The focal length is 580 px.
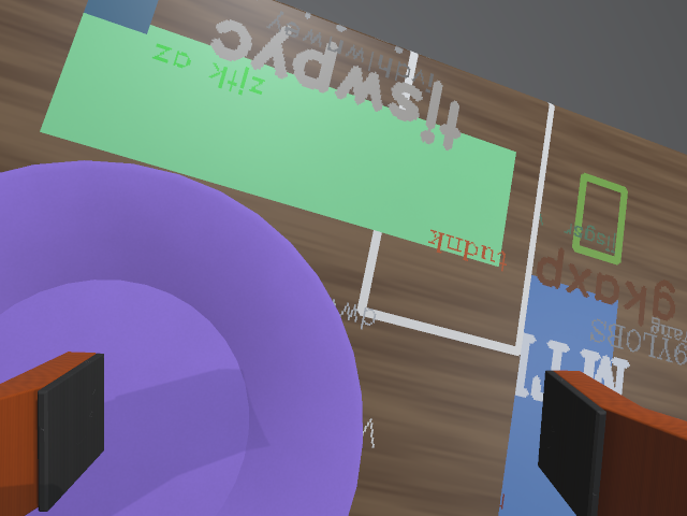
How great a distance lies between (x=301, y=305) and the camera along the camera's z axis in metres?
0.194

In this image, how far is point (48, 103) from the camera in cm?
19.7

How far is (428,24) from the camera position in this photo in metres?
1.227

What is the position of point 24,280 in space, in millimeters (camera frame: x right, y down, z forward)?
(-99, 7, 179)

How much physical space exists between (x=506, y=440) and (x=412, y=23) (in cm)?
114.6

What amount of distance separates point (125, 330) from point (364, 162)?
4.20 inches

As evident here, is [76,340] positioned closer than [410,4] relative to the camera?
Yes

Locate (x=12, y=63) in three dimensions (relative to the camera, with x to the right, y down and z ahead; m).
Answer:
(-0.112, -0.066, 0.196)

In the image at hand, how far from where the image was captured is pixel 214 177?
0.208 metres

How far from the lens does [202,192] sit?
18.9 centimetres

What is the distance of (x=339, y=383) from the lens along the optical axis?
0.192 metres

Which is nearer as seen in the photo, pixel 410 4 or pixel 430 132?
pixel 430 132

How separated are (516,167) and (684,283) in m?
0.095

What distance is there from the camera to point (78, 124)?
19.8cm

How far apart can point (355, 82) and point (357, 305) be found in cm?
8.9

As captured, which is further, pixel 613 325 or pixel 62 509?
pixel 613 325

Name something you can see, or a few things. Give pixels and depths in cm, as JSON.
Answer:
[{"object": "plate", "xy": [180, 343], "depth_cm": 19.1}]

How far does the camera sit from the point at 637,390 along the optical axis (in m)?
0.242
